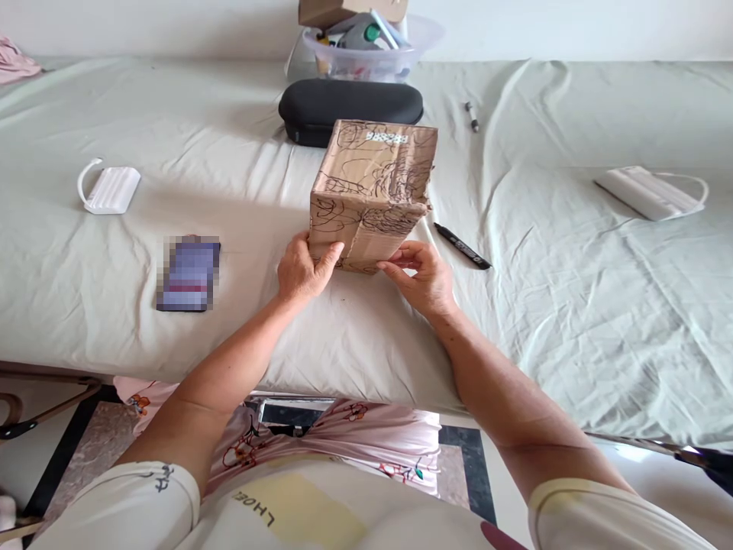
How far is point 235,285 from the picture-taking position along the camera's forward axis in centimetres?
35.0

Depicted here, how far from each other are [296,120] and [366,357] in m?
0.601

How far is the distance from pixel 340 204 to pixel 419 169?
0.092 metres

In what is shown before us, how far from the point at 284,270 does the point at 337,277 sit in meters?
0.101

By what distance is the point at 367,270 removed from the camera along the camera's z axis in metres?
0.399

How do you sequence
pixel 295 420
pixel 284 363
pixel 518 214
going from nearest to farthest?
pixel 284 363
pixel 518 214
pixel 295 420

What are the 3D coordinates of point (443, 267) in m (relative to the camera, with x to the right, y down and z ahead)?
(0.088, -0.012, 0.344)

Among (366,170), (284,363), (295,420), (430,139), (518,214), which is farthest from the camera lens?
(295,420)

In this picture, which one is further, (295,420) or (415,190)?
(295,420)

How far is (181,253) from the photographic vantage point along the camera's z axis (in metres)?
0.357

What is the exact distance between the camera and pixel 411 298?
35.2 cm

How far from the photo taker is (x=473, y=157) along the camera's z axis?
2.004ft

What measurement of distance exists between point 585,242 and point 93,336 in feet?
2.730

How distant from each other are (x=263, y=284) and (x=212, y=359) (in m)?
0.162

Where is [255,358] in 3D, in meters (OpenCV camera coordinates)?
(-0.136, 0.139, 0.273)

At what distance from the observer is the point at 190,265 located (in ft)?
1.169

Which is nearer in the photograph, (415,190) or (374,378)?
(415,190)

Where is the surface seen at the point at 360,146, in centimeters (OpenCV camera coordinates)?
(-0.8, -17.6, 26.1)

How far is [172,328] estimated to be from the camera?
0.291 m

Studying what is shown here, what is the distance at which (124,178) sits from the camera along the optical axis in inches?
14.41

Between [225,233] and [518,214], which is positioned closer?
[225,233]

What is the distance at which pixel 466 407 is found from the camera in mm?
356

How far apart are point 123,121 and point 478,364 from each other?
987 mm
